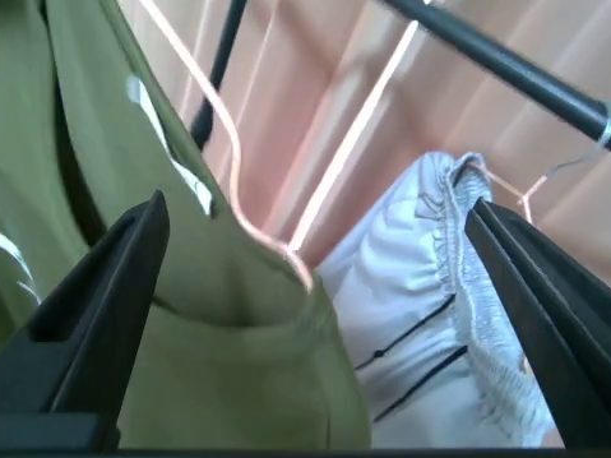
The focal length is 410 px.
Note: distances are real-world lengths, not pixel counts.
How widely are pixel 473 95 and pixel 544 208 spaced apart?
16.2 centimetres

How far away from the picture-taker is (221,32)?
71.5cm

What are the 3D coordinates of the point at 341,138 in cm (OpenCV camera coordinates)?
(5.4, -13.7, 63.1)

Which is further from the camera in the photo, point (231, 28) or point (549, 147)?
point (231, 28)

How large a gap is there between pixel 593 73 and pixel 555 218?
165 millimetres

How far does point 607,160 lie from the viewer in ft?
1.491

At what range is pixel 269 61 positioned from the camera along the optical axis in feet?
2.173

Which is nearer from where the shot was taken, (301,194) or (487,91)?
(487,91)

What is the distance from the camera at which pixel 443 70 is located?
20.52 inches

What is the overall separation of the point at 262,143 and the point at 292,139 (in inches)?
2.95

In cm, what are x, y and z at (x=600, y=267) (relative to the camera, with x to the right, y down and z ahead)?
(35.6, 4.6, 50.9)

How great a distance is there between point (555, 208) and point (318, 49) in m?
0.376

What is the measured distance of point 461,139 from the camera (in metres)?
0.534

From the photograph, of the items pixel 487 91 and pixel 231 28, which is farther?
pixel 231 28

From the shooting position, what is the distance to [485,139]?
0.518 metres

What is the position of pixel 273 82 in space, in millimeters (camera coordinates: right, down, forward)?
(-51, -236, 664)

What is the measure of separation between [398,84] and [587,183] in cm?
25.4

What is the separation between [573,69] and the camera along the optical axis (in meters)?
0.449

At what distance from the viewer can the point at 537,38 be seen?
1.506ft

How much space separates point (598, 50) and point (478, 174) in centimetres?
17.6

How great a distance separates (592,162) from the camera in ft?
1.517
